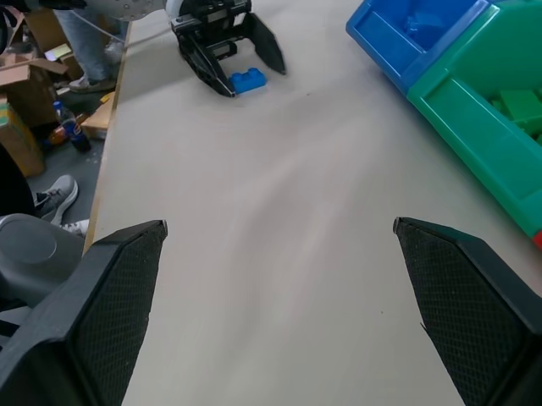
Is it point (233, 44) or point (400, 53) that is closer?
point (400, 53)

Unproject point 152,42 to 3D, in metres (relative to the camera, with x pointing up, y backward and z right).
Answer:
(0.198, -0.413, -0.141)

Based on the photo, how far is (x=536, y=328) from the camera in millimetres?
54

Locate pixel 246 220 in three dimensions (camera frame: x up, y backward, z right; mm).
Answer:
(-11, -210, -13)

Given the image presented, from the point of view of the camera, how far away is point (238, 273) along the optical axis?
0.18 m

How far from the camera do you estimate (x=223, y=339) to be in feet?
0.53

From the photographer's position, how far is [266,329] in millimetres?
162

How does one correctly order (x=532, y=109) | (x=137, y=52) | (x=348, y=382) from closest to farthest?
(x=348, y=382) → (x=532, y=109) → (x=137, y=52)

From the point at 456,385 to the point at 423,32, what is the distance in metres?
0.28

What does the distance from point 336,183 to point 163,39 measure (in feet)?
1.06

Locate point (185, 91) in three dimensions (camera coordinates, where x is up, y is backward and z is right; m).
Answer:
(0.107, -0.323, -0.079)

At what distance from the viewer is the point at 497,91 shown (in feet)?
0.74

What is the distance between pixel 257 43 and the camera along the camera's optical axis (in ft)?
1.11

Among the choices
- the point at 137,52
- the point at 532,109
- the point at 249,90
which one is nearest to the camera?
the point at 532,109

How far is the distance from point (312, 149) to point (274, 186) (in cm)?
4.6

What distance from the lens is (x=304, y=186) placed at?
22.4 centimetres

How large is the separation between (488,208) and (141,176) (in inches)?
9.04

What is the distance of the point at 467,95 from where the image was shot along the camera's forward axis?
0.627ft

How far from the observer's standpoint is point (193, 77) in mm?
339

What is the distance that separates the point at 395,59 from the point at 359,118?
49 millimetres

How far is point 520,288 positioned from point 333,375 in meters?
0.10

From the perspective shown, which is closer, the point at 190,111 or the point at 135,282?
the point at 135,282

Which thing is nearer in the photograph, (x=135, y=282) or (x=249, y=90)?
(x=135, y=282)
